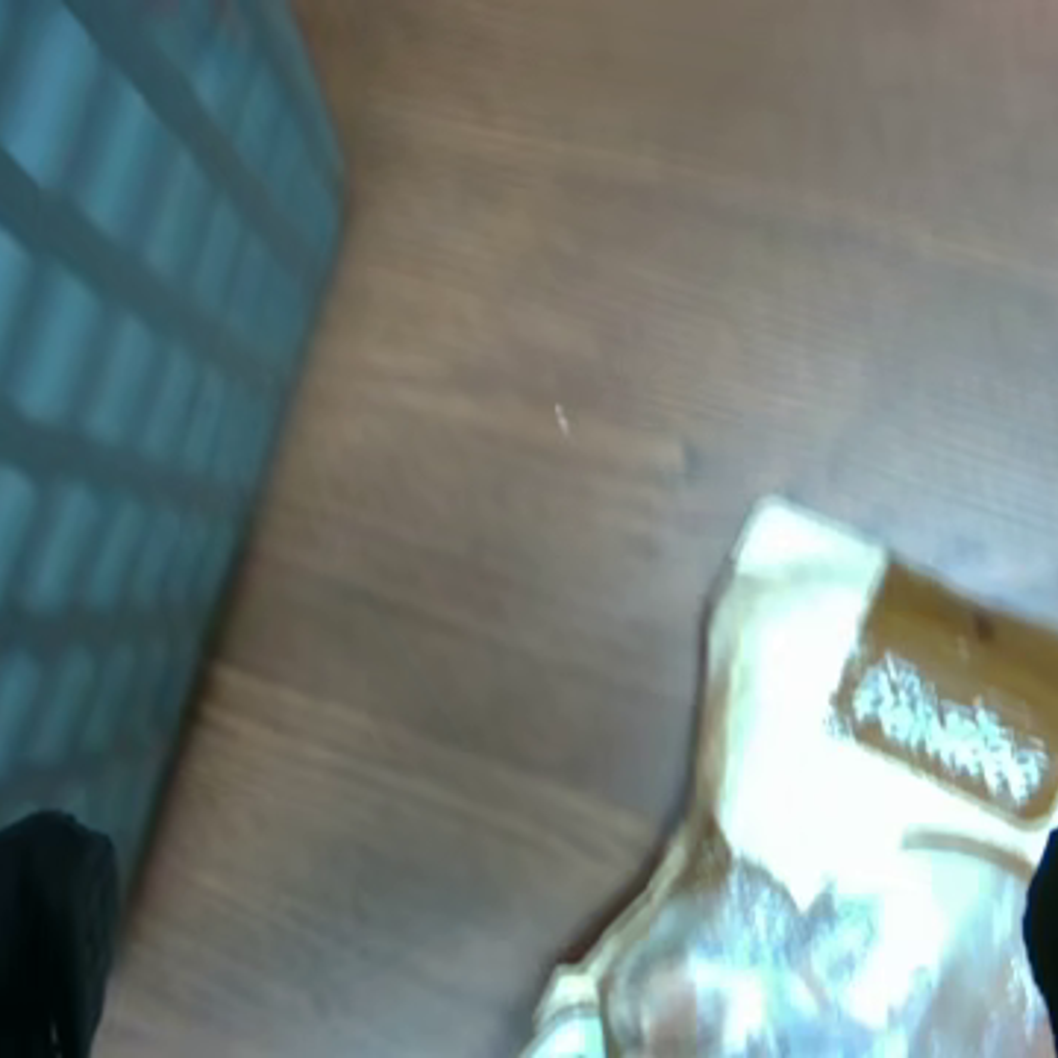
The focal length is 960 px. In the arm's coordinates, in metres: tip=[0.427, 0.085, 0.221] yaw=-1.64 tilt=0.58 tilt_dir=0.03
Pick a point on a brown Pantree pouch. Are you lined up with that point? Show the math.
Brown Pantree pouch: at (924, 730)
Where the gripper would land: (599, 715)
Gap right in the picture ≈ 0.097 m
Gap up in the picture ≈ -0.001 m
Picture right, in the arm's axes = (cos(yaw), sin(yaw)) = (cos(-1.64), sin(-1.64)) = (-0.069, -0.998)
Picture up, in the arm's axes = (-sin(yaw), cos(yaw)) = (0.998, -0.069)
Move = gap right * picture right + gap up * picture up = 0.097 * (-0.069, -0.998) + (-0.001) * (0.998, -0.069) = (-0.008, -0.097) m
Goal = tip + move = (0.427, 0.085) + (-0.008, -0.097) = (0.419, -0.012) m
Length of the move = sqrt((-0.008)^2 + (-0.097)^2) = 0.097 m
Lined up (within 0.02 m)? 0.097 >= 0.02, so no
